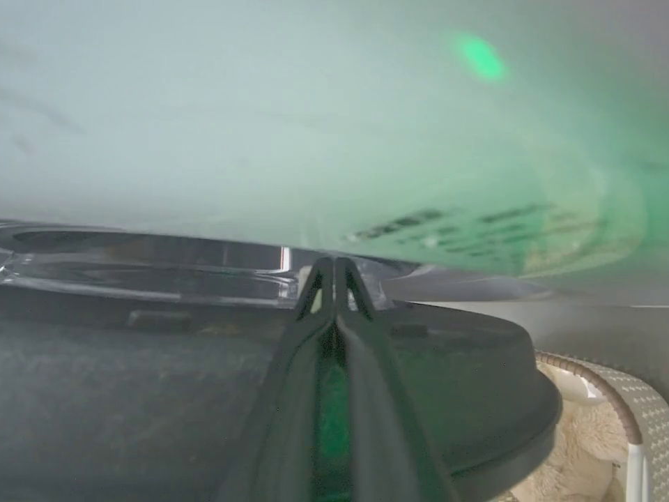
What is the distance between the camera and the spot at pixel <602, 437>? Use inches.

14.8 in

In the actual world, the spot at pixel <624, 360> is how far from the spot at pixel <602, 437>? Use inches.

3.5 in

How far is the spot at pixel <609, 460> from where the picture was taken? Use inches.

14.5 in

How far does the spot at pixel <627, 336> lie from the point of view of this shot? Use inches.

14.5 in

Estimate the distance between the camera and the spot at pixel <624, 360>. Use inches.

14.7 in

8 in: is the spot at pixel <604, 444> farther than that from the camera?

Yes

How far is the spot at pixel <573, 443> to the spot at pixel <604, 444>? Use inches.

1.2 in

Depth of the spot at pixel <573, 443> from the viewer? Use inches.

15.0 in

